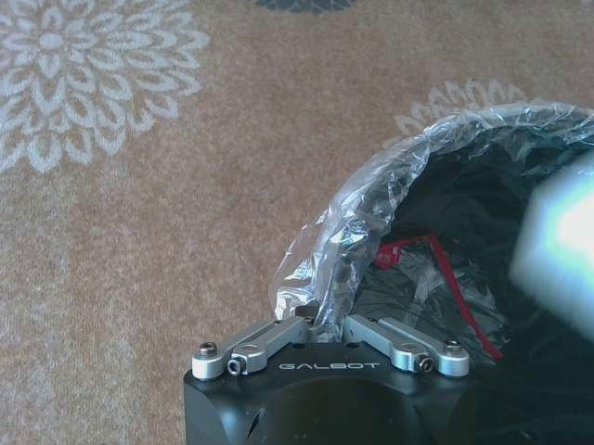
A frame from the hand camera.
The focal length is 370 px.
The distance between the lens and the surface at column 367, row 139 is 57.4 centimetres.
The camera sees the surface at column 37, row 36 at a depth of 54.0 centimetres.
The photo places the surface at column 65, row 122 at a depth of 49.9 centimetres.
